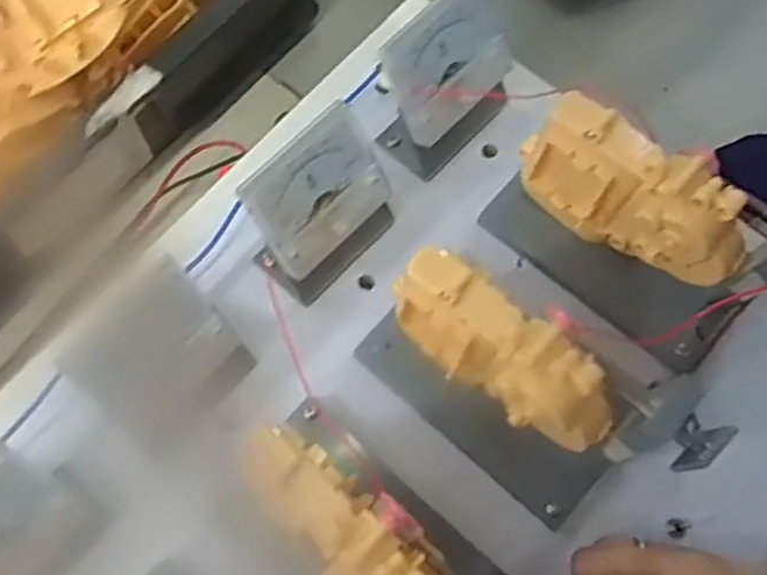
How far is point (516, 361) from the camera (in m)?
0.29
